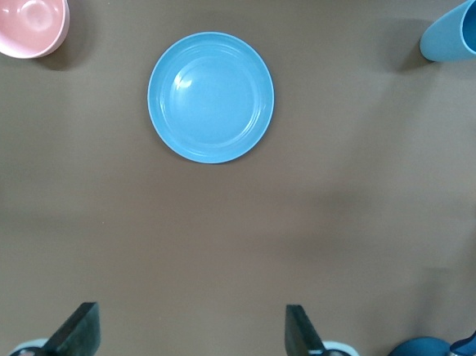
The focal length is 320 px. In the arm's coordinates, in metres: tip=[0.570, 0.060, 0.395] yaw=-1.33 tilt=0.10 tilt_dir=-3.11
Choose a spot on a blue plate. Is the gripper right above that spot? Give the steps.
Blue plate: pixel (211, 97)
Going straight down, the gripper lands at: (212, 182)
Error right in the image: about 0.000 m
Error up in the image: about 0.142 m
Image right, in the arm's axes = (cos(yaw), sin(yaw)) = (cos(-1.33), sin(-1.33)) = (0.238, -0.971)
Image up, in the arm's axes = (-sin(yaw), cos(yaw)) = (0.971, 0.238)
Move = error right * image right + error up * image up = 0.000 * (0.238, -0.971) + 0.142 * (0.971, 0.238) = (0.138, 0.034) m
New position = tip + move = (0.570, 0.060) + (0.138, 0.034) = (0.708, 0.094) m
Distance to move = sqrt(0.138^2 + 0.034^2) = 0.142 m
Lined up (within 0.02 m)? 0.142 >= 0.02, so no
